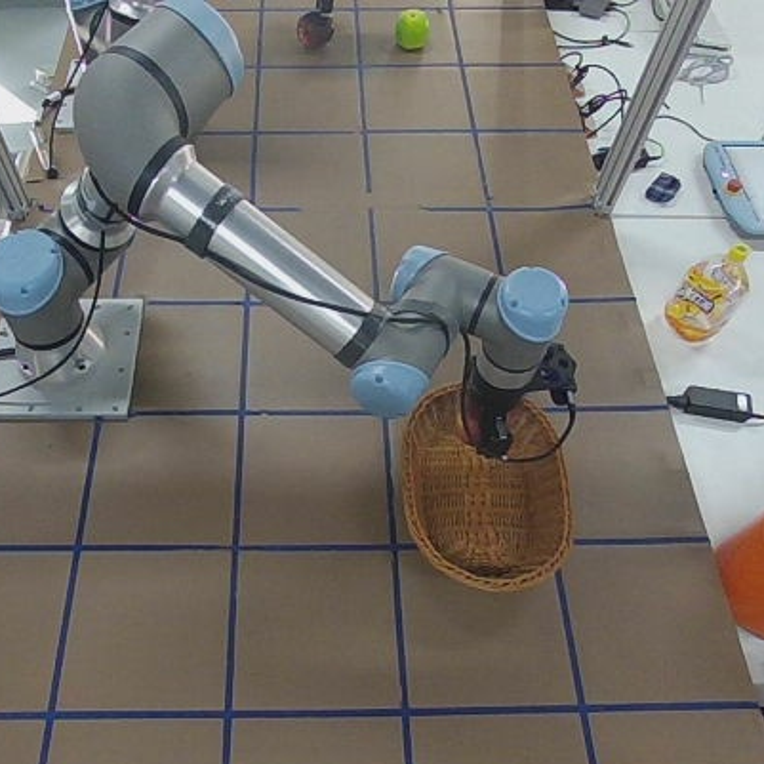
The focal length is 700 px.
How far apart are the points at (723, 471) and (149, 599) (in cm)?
97.4
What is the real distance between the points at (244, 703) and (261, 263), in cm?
58.3
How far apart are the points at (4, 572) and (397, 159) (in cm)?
111.4
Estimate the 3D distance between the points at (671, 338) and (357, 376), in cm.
88.9
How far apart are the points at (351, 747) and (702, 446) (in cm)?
80.2
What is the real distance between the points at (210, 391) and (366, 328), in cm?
51.4
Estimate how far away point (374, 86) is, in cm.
162.0
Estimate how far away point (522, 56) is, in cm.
166.8
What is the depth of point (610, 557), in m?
1.044
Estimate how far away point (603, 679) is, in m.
0.958
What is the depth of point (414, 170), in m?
1.467
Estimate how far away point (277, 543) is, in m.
1.062
